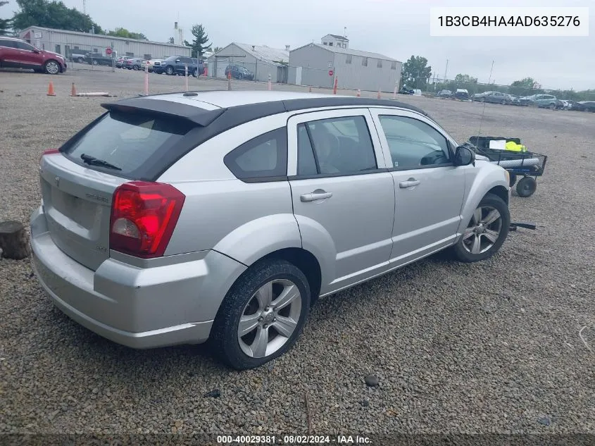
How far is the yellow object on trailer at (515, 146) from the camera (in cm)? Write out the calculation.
Edges: (505, 145), (525, 148)
Actual size ≈ 34.9 cm
Apparent size = √((525 - 505)² + (148 - 145)²) = 20 px
Focal length ≈ 490 px
Depth = focal length · actual size / apparent size = 490 · 34.9 / 20 = 855.0 cm
